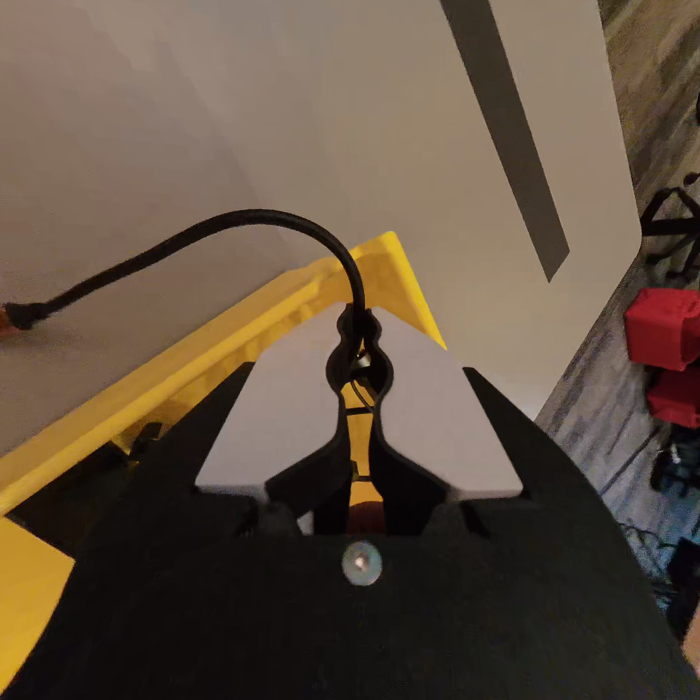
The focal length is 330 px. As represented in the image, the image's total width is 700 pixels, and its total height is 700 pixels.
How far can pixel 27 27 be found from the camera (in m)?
0.129

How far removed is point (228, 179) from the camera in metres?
0.176

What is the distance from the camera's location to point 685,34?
1665 millimetres

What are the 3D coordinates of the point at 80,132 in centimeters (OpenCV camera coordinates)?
(-11.7, -9.5, 14.4)

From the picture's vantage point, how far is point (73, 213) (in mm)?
150

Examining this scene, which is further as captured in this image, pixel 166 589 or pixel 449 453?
pixel 449 453

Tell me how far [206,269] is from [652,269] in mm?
2805

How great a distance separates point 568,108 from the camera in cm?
29.9

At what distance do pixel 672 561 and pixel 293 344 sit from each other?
5.282ft

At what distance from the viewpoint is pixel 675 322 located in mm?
1765

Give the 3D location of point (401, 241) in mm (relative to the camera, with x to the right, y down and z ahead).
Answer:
(38, -81, 239)

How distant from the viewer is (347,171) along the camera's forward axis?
208mm

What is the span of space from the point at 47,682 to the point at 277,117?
0.219 m

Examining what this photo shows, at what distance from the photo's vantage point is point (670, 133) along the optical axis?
1817 millimetres

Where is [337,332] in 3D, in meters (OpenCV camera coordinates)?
(-0.004, -0.006, 0.108)

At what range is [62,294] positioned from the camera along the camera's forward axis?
145 mm

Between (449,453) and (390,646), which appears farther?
(449,453)

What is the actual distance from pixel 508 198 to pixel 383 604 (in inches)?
12.72

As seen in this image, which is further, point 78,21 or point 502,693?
point 78,21

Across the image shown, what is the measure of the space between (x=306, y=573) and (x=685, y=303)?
2610mm

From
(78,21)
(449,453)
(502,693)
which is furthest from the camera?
(78,21)

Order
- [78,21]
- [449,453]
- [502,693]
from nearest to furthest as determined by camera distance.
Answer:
[502,693]
[449,453]
[78,21]

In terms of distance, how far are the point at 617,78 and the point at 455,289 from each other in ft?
6.732
